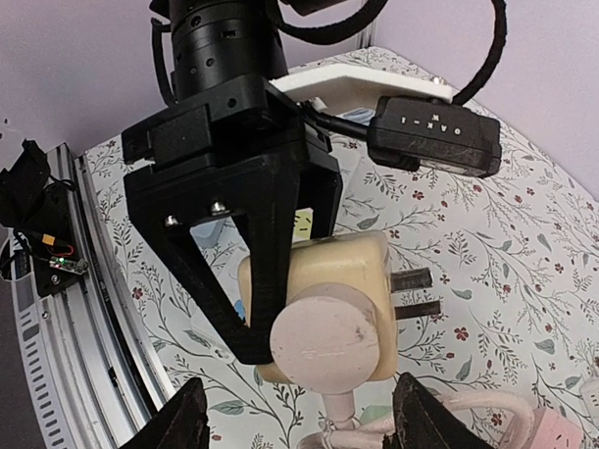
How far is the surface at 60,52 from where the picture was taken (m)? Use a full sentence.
Seen from the camera, the surface at 60,52 lies at a depth of 0.398 m.
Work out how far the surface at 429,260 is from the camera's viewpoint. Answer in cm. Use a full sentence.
The z-distance from the camera to the surface at 429,260 is 37.7 cm.
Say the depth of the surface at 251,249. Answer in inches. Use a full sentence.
The surface at 251,249 is at a depth of 4.4 in.
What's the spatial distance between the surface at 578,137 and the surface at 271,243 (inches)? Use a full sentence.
The distance from the surface at 578,137 to the surface at 271,243 is 24.9 in.
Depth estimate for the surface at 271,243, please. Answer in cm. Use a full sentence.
The distance between the lens and the surface at 271,243 is 10.9 cm.
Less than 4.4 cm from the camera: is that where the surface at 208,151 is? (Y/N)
N
